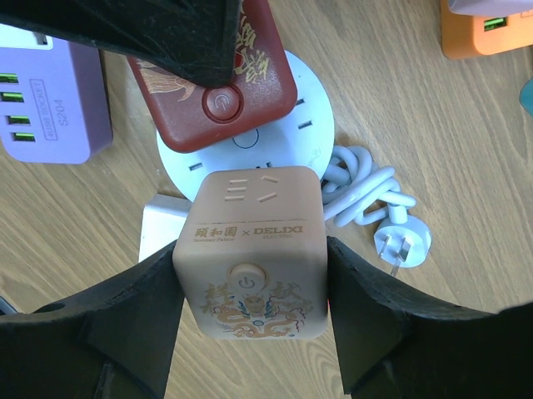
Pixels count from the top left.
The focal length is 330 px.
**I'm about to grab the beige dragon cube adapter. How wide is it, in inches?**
Something like 2.1 inches.

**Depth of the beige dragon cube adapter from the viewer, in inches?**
Depth: 4.4 inches.

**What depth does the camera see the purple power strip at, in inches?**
It's about 7.0 inches away.

